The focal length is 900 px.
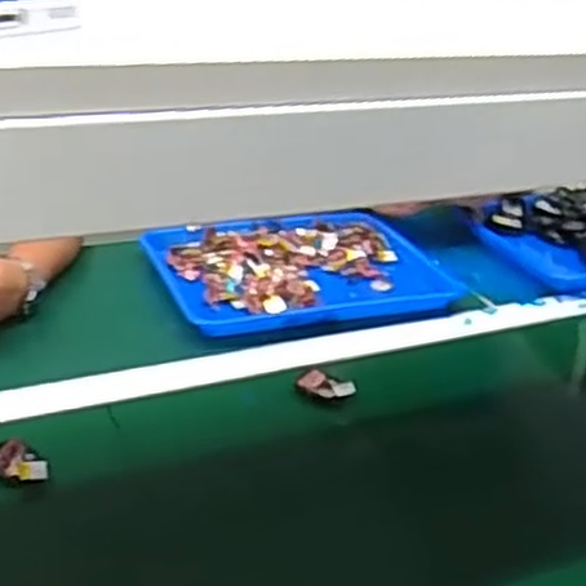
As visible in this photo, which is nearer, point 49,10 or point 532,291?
point 49,10

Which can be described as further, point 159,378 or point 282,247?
point 282,247

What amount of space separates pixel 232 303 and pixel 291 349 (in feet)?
0.316

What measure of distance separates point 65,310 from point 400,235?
43.9cm

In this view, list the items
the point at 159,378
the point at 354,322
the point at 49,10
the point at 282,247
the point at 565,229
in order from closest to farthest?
the point at 49,10 → the point at 159,378 → the point at 354,322 → the point at 282,247 → the point at 565,229

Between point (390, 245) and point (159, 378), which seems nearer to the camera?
point (159, 378)

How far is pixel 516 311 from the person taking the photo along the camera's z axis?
104.5 centimetres

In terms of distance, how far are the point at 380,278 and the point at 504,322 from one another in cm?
15.0

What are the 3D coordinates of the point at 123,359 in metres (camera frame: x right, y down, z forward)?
(-0.172, 0.067, 0.905)

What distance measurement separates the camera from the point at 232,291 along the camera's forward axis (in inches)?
39.25

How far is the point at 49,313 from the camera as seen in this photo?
3.129 ft

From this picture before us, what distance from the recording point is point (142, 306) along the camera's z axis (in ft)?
3.145

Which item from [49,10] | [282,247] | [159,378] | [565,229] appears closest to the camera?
[49,10]

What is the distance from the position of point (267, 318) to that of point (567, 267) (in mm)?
438

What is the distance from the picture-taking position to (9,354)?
2.972ft

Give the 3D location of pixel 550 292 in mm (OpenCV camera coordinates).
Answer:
(309, -2, 1096)

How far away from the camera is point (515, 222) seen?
124.7 cm

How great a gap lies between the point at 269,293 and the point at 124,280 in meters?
0.163

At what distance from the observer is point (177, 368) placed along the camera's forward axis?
2.869ft

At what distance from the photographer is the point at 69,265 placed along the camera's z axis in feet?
3.326

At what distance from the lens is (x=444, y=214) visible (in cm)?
120.1

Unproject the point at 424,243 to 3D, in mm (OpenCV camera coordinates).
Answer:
(168, -64, 1162)

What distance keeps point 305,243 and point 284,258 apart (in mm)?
54
